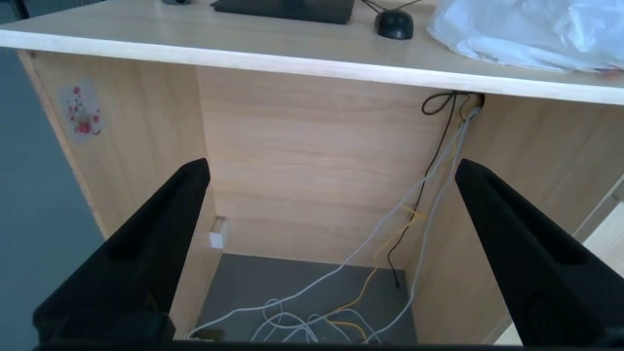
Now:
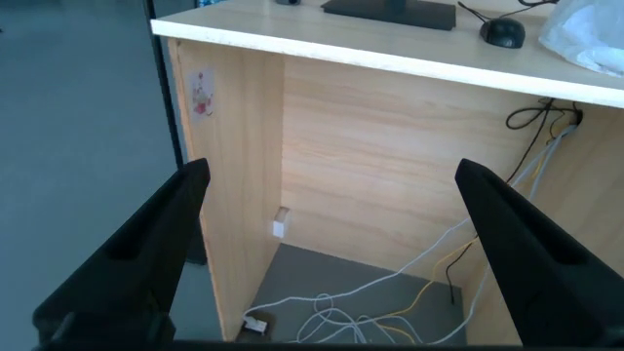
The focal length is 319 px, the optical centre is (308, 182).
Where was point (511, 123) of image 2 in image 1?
[426, 109]
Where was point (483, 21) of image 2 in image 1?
[377, 13]
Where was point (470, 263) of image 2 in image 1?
[409, 245]
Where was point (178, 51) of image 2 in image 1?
[35, 64]
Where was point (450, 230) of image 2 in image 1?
[386, 217]
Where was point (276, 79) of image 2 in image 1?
[186, 84]
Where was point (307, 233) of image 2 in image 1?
[248, 239]
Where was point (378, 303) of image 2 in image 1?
[327, 299]
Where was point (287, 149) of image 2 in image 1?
[212, 157]
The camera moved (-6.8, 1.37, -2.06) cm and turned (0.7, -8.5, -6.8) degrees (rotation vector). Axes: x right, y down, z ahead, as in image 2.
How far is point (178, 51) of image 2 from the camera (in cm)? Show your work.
In image 1: (35, 64)
Lens distortion: small
Corrected for the turn = (35, 64) rotated by (-0.7, 8.5, 6.8) degrees = (122, 54)
Shift in x = 122 - 178 = -56 px
Pixels from centre = 122 - 308 = -186 px
Depth = (focal length * move right - pixels from centre * move ahead) / shift = (319 * (-6.8) - (-186) * (-2.06)) / (-56) = (-2169.2 - 383.16) / (-56) = -2552.36 / (-56) = 45.6 cm
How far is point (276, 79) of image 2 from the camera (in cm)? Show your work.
In image 1: (186, 84)
Lens distortion: small
Corrected for the turn = (186, 84) rotated by (-0.7, 8.5, 6.8) degrees = (249, 82)
Shift in x = 249 - 276 = -27 px
Pixels from centre = 249 - 308 = -59 px
Depth = (focal length * move right - pixels from centre * move ahead) / shift = (319 * (-6.8) - (-59) * (-2.06)) / (-27) = (-2169.2 - 121.54) / (-27) = -2290.74 / (-27) = 84.8 cm
